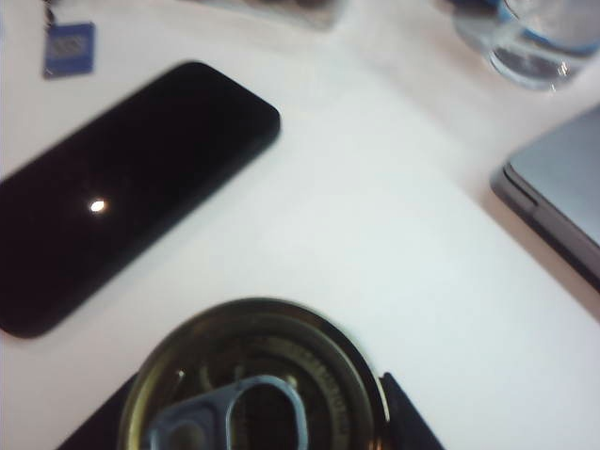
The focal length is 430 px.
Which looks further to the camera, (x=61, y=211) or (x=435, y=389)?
(x=61, y=211)

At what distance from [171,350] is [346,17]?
279 mm

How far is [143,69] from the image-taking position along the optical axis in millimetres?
273

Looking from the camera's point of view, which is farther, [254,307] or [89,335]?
[89,335]

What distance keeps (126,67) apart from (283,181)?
0.448ft

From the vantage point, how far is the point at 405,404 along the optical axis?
87mm

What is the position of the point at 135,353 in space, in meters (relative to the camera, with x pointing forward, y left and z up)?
(0.177, 0.067, -0.053)

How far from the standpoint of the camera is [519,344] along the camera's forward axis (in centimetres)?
17.8

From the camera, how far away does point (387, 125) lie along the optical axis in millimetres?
246

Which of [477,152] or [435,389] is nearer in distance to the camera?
[435,389]

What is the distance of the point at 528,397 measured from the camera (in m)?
0.166

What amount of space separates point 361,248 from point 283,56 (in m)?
0.150

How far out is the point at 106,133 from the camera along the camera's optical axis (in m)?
0.230

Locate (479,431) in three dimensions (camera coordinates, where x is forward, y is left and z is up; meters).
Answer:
(0.160, -0.067, -0.077)

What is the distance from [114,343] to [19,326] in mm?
38

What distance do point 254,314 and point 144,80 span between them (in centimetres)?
22.2

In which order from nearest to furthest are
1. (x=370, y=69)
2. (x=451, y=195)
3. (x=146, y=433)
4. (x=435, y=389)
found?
(x=146, y=433) < (x=435, y=389) < (x=451, y=195) < (x=370, y=69)

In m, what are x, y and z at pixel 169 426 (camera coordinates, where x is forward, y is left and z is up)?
(0.085, 0.026, -0.040)

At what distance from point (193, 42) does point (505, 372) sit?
0.866ft

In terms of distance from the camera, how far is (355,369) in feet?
0.289

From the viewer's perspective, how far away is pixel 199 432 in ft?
0.281

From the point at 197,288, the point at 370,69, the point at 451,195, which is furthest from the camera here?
the point at 370,69

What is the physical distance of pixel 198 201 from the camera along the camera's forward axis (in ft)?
0.690
